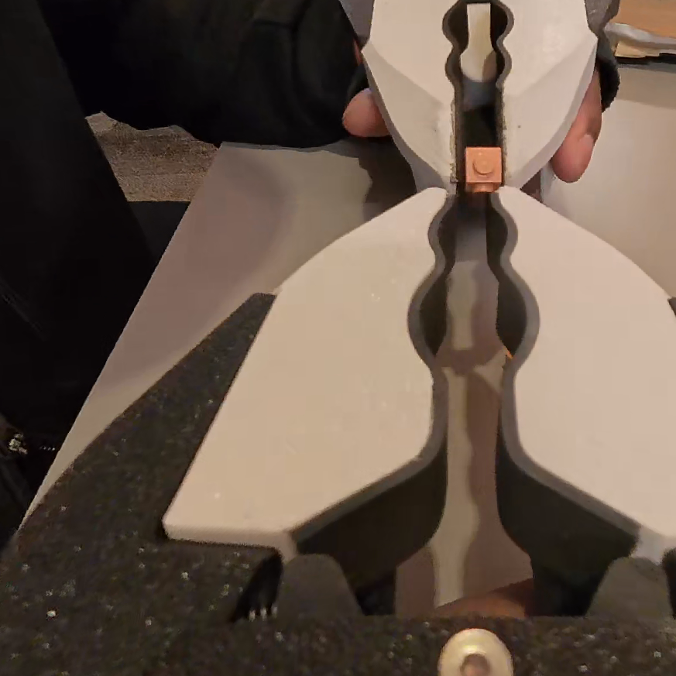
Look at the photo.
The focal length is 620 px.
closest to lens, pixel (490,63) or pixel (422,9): Pixel (422,9).
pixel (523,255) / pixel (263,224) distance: 0.223 m.
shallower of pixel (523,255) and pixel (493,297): Pixel (523,255).
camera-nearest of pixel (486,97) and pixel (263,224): Pixel (486,97).
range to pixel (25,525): 0.076 m.
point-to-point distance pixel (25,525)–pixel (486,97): 0.187 m.
